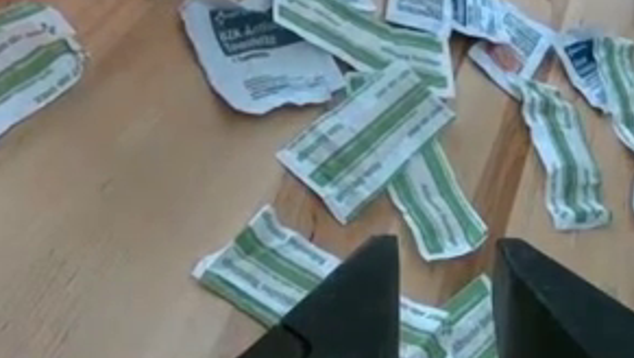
Operator: I'd like the distance from the camera to the spot at (x=44, y=9). (Unit: m)
Robot: About 0.241 m
Operator: Where along the depth axis is the spot at (x=345, y=88), counting from the camera (m)?
Robot: About 0.280 m
Operator: In this image, is the spot at (x=567, y=302) over 0.17 m away from the camera? True or false?
Robot: False
